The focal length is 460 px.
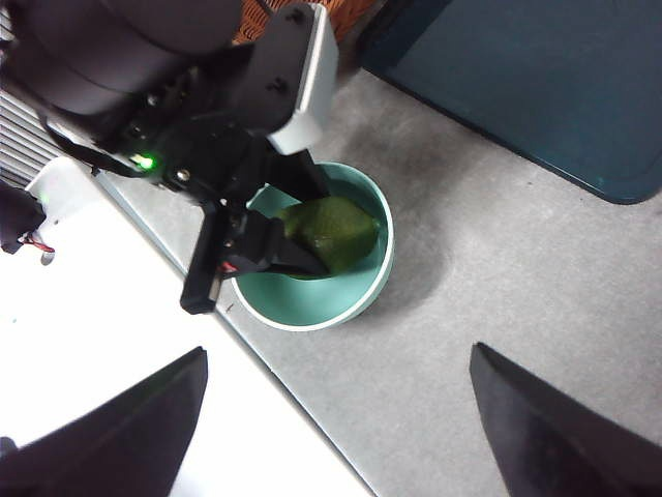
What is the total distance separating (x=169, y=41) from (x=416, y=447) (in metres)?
0.268

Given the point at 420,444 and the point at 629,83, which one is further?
the point at 629,83

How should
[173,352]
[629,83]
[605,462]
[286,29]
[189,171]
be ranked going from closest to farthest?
[605,462] < [286,29] < [189,171] < [629,83] < [173,352]

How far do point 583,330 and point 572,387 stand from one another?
0.035 m

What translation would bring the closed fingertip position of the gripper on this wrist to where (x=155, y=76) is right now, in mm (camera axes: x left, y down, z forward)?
(67, -92, 46)

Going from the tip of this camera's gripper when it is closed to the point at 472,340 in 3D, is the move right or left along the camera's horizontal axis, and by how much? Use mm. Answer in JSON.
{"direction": "right", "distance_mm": 87}

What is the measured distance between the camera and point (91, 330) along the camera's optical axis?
426mm

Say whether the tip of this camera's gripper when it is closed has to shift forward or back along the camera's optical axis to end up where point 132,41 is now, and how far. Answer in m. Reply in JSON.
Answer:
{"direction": "forward", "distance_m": 0.030}

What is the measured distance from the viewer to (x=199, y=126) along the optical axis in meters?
0.210

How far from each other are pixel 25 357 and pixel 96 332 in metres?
0.087

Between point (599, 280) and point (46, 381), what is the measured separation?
0.462 metres

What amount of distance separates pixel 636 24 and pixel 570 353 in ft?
0.789

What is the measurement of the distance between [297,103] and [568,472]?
16.2 cm

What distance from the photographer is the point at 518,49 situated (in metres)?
0.361

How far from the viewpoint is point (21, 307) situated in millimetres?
467

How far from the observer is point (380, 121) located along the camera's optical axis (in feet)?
1.278

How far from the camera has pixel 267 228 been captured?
0.261m

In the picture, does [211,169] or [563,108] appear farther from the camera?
[563,108]

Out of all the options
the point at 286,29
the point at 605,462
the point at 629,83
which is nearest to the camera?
the point at 605,462

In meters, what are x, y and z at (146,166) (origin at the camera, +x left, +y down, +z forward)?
(0.087, -0.036, 0.211)

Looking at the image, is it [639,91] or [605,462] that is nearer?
[605,462]

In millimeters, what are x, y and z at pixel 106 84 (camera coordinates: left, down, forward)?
(84, -59, 169)

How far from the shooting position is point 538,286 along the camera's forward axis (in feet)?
1.006

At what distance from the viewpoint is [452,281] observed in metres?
0.327

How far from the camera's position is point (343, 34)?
1.386 feet

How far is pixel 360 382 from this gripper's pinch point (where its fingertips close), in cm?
21.5

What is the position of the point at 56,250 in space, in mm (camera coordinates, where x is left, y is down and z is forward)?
(286, 3, 475)
